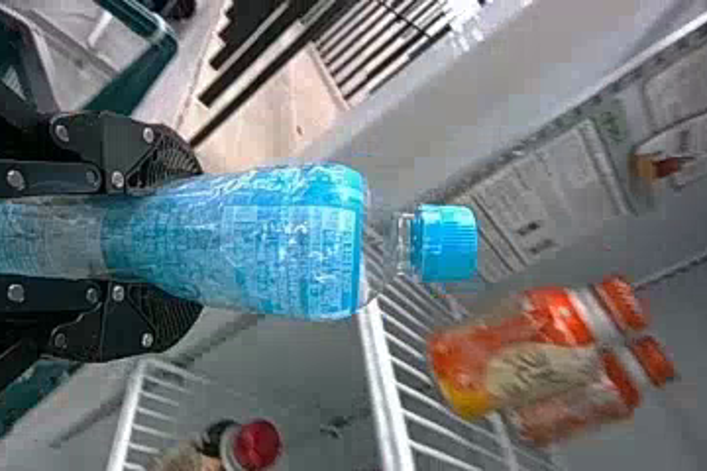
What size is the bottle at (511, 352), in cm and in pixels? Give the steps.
Actual size ≈ 12.9 cm
Edge pixels: (435, 378), (643, 308)
Size in pixels = √((643 − 435)² + (378 − 308)²) = 219 px
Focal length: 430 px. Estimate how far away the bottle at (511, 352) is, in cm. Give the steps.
Distance = focal length × actual size ÷ size in pixels = 430 × 12.9 ÷ 219 = 25.3 cm
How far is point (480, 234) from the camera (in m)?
0.386
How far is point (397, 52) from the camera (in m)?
3.571
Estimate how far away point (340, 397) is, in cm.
57.4
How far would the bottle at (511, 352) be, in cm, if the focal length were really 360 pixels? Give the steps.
Distance = focal length × actual size ÷ size in pixels = 360 × 12.9 ÷ 219 = 21.2 cm
